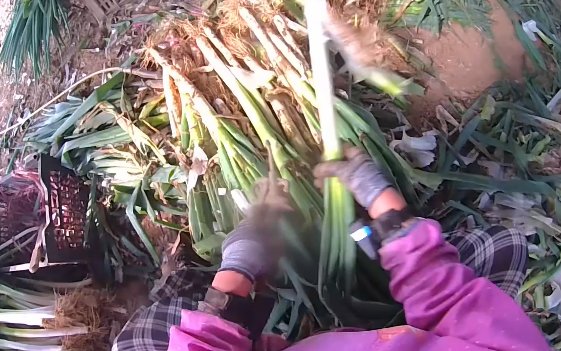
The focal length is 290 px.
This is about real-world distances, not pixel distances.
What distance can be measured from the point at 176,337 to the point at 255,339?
0.127 m

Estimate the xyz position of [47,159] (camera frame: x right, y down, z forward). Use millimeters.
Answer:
(-691, -52, 662)

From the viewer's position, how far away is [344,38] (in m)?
0.562

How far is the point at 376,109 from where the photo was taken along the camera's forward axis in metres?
0.863

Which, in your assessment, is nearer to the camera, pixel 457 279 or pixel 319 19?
pixel 457 279

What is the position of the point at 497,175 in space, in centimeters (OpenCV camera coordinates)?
(72.4, -0.4, 77.4)

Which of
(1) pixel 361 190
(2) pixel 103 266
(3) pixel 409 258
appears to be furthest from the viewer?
(2) pixel 103 266

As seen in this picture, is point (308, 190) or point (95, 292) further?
point (95, 292)

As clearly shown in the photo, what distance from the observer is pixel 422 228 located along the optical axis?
1.215 ft

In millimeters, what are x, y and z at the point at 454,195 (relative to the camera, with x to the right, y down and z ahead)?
(560, 61, 812)

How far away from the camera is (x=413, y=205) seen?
683 mm

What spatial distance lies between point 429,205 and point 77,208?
44.05 inches

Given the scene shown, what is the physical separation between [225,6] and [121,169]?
547 millimetres

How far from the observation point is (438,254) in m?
0.346

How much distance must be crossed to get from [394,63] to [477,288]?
857mm

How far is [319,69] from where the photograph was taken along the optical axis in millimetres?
500

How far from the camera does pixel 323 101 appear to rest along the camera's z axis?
19.25 inches

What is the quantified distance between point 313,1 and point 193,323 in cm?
61.4

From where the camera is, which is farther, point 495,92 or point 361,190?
point 495,92

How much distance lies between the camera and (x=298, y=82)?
2.158 feet

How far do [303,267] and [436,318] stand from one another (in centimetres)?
30.4

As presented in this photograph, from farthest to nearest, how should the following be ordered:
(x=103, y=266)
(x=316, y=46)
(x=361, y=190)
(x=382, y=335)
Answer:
(x=103, y=266), (x=316, y=46), (x=361, y=190), (x=382, y=335)

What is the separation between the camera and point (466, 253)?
1.307ft
